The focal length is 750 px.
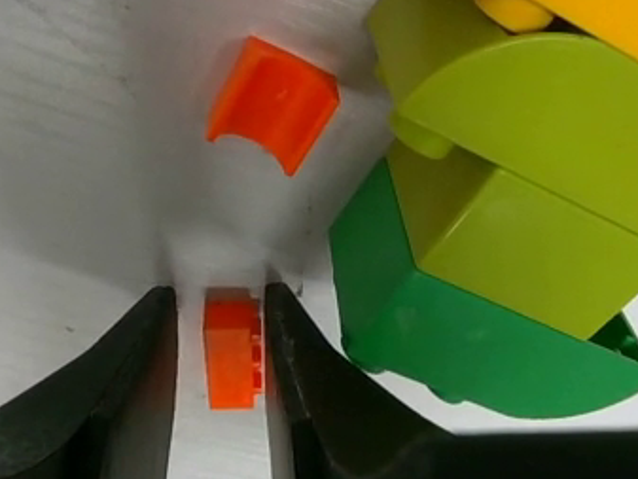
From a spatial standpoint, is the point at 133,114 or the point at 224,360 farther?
the point at 224,360

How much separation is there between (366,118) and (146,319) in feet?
0.160

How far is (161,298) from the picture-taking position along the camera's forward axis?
0.437 feet

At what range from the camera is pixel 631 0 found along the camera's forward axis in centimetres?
8.5

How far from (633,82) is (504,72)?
16 mm

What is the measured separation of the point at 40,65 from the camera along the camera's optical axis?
0.115m

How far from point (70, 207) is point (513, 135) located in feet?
0.259

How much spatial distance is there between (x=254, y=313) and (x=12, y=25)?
0.070 metres

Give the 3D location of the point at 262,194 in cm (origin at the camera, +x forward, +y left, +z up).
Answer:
(13.3, 1.0, 0.8)

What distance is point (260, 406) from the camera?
6.61 inches

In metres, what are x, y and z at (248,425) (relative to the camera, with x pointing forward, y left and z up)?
(0.173, 0.016, -0.042)

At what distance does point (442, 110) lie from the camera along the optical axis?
3.61 inches

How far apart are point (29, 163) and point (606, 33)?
0.092 metres

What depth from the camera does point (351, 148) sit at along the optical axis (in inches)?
5.06

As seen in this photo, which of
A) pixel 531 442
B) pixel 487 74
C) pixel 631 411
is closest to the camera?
pixel 531 442

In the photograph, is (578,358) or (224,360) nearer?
(578,358)

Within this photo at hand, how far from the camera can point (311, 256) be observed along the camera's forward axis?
14.3cm

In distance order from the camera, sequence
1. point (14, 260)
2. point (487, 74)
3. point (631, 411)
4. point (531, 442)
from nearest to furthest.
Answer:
point (531, 442)
point (487, 74)
point (14, 260)
point (631, 411)

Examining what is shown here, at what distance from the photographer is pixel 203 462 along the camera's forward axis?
18.0cm

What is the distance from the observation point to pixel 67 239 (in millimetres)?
136

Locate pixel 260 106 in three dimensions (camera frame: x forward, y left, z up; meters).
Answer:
(0.118, 0.010, 0.021)
